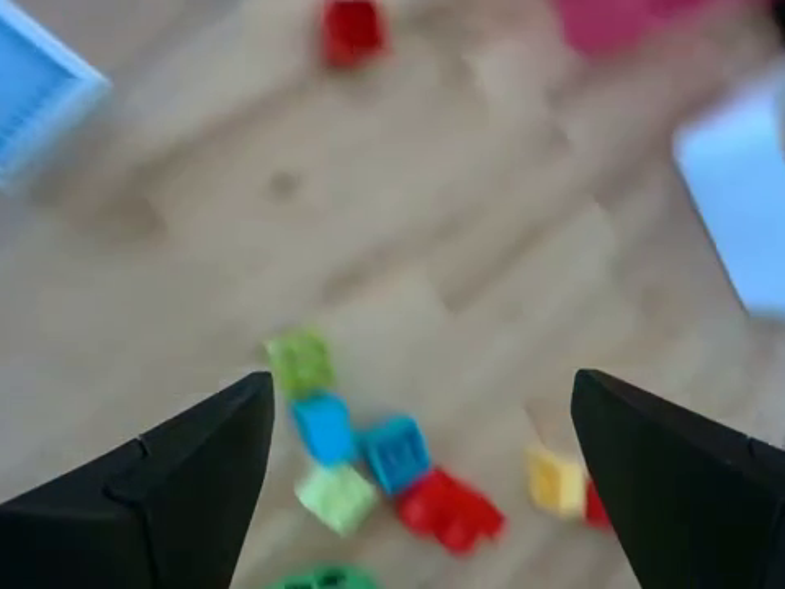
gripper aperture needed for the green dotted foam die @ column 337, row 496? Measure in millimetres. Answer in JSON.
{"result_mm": 39}
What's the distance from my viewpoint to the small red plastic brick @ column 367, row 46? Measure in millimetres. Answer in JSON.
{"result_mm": 302}
